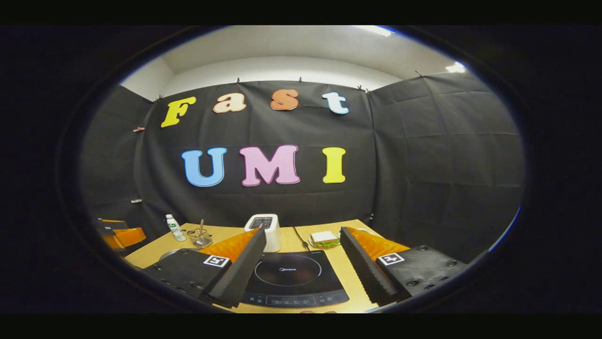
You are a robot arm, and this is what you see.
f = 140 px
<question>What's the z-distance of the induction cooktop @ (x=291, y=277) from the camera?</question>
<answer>32.4 cm</answer>
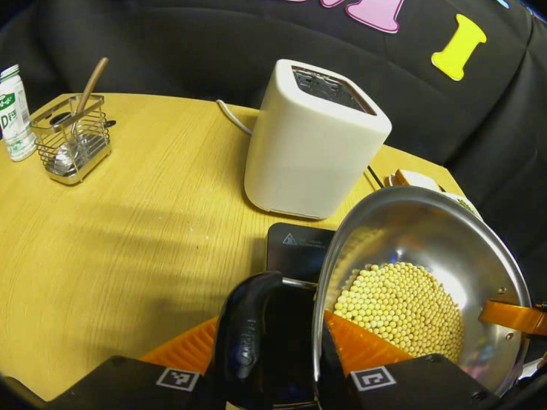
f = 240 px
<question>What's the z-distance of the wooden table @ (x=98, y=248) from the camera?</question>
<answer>20.5 cm</answer>
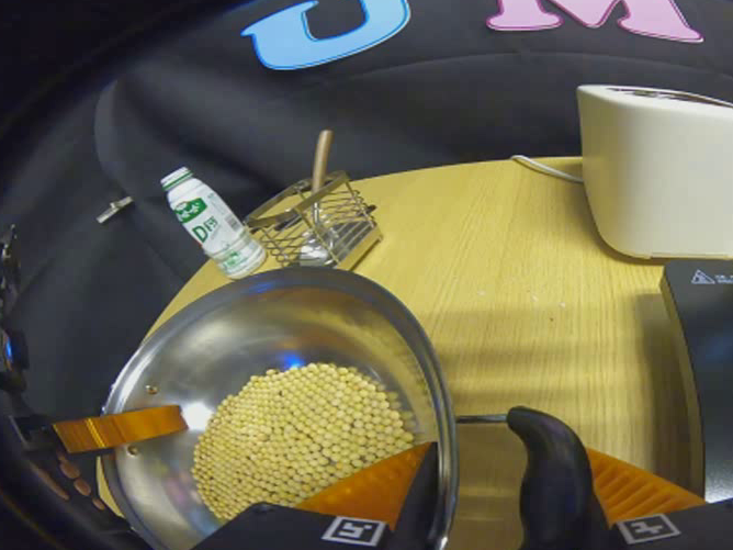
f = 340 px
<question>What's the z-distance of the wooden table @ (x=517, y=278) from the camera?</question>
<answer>24.0 cm</answer>
